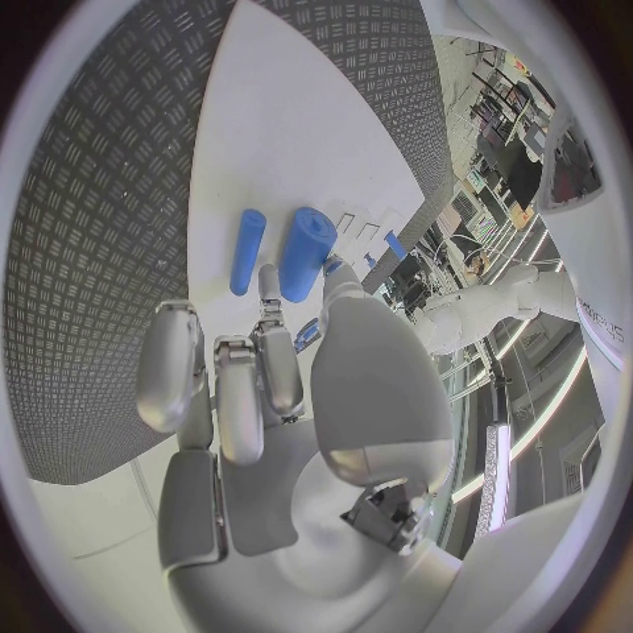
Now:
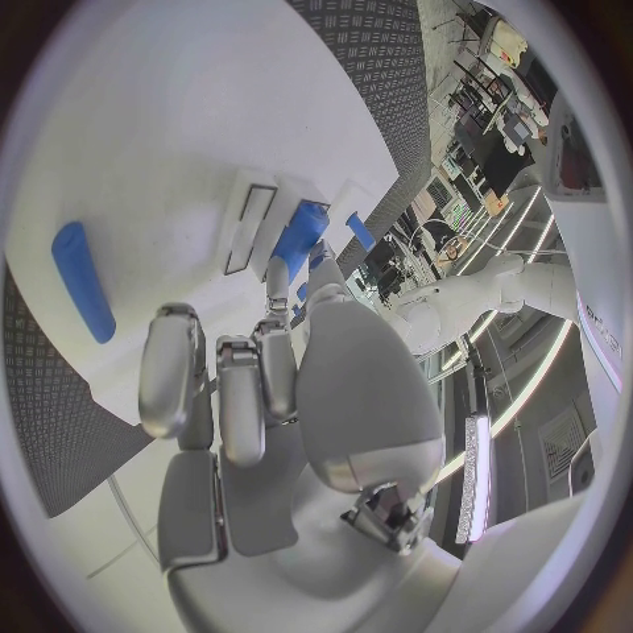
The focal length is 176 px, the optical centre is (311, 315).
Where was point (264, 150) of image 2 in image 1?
[348, 192]
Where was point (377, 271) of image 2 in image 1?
[403, 285]
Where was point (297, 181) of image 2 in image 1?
[360, 210]
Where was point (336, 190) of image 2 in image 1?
[380, 215]
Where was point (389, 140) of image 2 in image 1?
[418, 175]
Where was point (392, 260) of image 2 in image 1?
[418, 274]
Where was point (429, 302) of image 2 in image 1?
[451, 307]
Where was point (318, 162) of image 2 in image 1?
[373, 198]
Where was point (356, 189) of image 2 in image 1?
[393, 213]
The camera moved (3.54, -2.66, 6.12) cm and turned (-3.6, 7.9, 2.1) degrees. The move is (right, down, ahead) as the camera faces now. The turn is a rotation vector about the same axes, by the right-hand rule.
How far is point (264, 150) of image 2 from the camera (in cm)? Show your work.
Same point in image 1: (348, 192)
Lens distortion: too large to triangulate
Estimated depth ≈ 7.6 cm
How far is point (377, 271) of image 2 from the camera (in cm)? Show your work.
Same point in image 1: (403, 285)
Lens distortion: too large to triangulate
Estimated depth ≈ 183.9 cm
